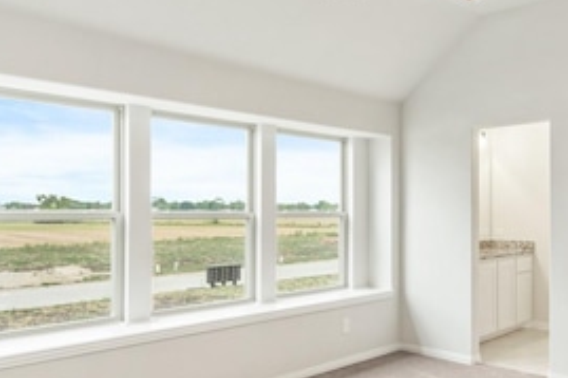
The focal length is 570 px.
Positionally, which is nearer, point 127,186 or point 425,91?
point 127,186

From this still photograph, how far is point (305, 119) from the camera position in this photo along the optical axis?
15.8 ft

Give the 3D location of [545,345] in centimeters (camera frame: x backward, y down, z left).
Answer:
(-516, 157, -262)

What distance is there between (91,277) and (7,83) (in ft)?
4.28

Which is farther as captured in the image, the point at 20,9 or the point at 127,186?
the point at 127,186

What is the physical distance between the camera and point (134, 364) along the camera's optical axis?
3858mm

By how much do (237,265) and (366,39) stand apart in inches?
82.4

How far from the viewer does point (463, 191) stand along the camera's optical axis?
15.7 ft

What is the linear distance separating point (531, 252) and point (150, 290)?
13.6ft

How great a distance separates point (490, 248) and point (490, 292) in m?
0.59

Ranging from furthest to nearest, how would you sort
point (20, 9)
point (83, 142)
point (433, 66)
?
point (433, 66) → point (83, 142) → point (20, 9)

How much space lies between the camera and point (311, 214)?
17.3ft

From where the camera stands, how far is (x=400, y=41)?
461 centimetres

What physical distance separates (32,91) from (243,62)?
1.33 m

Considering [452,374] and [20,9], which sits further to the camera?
[452,374]

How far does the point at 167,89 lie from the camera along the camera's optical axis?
162 inches

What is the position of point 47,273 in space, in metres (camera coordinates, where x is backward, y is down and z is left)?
(-4.05, 0.55, 1.42)

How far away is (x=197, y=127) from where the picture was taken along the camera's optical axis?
4674 millimetres

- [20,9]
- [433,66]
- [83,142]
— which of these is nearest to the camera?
[20,9]

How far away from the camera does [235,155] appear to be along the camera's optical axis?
4.87 m

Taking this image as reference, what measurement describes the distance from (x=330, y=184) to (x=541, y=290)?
2.85 meters

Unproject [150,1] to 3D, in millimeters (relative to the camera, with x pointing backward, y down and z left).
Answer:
(-3677, -1090, 714)

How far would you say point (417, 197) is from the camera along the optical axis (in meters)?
5.21
